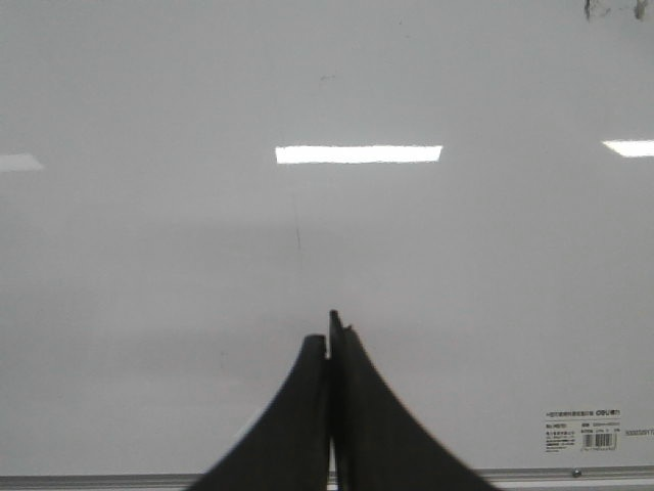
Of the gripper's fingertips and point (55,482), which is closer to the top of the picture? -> the gripper's fingertips
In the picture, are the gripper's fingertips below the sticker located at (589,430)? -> no
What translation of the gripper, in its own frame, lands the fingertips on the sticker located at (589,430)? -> 17.3 centimetres to the right; 17.1 centimetres down; 17.5 centimetres forward
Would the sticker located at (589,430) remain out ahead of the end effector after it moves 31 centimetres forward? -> no
